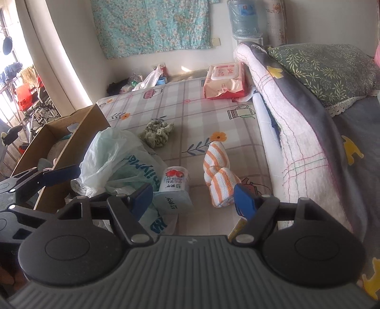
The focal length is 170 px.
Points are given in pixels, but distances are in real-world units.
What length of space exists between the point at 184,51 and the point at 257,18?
809mm

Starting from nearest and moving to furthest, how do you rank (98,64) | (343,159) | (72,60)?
(343,159) → (72,60) → (98,64)

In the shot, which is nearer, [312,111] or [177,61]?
[312,111]

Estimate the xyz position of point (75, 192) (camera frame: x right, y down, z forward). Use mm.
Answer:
(-212, 87, 265)

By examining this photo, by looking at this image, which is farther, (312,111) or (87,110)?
(87,110)

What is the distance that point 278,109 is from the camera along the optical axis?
312 mm

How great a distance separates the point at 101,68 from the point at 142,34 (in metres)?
0.567

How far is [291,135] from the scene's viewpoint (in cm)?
26.5

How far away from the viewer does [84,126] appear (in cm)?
36.9

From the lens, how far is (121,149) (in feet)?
0.959

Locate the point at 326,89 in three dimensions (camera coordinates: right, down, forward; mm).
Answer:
(298, -123, 300)

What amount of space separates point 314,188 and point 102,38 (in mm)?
2111

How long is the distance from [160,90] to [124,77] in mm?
1548

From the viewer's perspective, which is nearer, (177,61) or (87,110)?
(87,110)

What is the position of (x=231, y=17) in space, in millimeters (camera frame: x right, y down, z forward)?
(341, -1106, 1247)

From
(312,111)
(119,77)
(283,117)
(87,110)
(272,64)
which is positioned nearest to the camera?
(312,111)

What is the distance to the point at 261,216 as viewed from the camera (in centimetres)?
7.3

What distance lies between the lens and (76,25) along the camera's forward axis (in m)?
1.165

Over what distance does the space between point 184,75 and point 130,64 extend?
629 millimetres

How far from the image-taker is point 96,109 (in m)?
0.416

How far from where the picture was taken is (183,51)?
5.446ft

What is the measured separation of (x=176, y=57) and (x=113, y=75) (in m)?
0.781

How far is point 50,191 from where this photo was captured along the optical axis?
0.246 metres
